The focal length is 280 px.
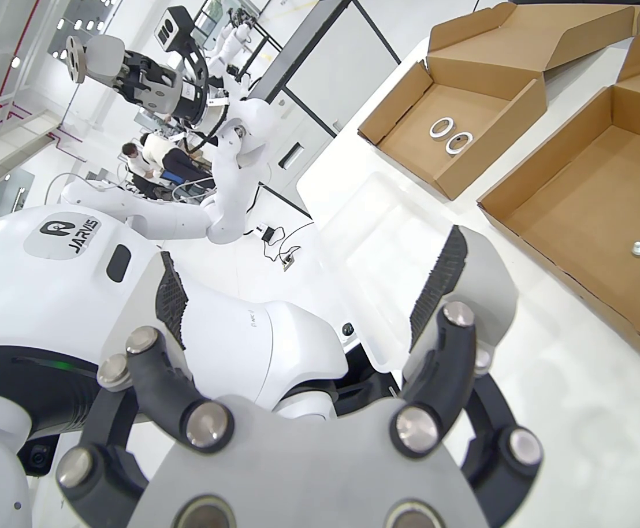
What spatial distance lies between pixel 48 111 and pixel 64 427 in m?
7.262

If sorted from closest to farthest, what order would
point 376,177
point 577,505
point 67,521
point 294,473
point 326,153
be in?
point 294,473
point 577,505
point 376,177
point 326,153
point 67,521

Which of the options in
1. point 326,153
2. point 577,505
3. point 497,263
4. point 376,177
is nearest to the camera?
point 497,263

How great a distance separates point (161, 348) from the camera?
0.246 ft

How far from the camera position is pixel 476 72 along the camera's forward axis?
494mm

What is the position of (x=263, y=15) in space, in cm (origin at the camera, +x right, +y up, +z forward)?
(-100.6, 425.5, 425.9)

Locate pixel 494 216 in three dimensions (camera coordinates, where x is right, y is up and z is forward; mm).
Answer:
(249, 67, 393)

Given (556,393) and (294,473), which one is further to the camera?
(556,393)

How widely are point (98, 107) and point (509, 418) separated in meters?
6.945

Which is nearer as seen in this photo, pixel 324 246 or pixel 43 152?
pixel 324 246

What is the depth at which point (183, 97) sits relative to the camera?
0.382 metres

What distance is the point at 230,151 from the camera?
0.476 metres

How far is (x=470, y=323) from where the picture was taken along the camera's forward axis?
0.076 metres

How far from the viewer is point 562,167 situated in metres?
0.368

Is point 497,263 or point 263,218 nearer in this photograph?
point 497,263

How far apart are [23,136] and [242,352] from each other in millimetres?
7000

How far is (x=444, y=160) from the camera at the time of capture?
0.523 m

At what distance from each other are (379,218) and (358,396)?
36.4 cm

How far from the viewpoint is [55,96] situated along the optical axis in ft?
14.934

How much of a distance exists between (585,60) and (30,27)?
7.173 m

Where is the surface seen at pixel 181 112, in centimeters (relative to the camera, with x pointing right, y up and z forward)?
(-21.6, 23.1, 40.0)

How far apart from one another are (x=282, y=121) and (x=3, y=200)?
7097mm

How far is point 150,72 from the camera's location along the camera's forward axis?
342 mm
